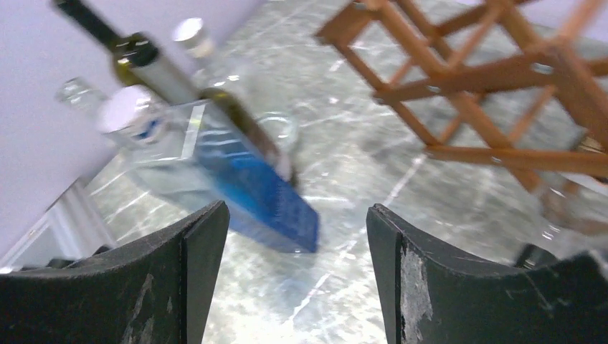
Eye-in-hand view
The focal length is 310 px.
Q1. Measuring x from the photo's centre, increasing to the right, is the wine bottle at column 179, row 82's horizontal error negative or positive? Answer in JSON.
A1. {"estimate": "negative"}

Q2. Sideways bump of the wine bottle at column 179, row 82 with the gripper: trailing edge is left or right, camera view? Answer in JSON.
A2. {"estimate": "right"}

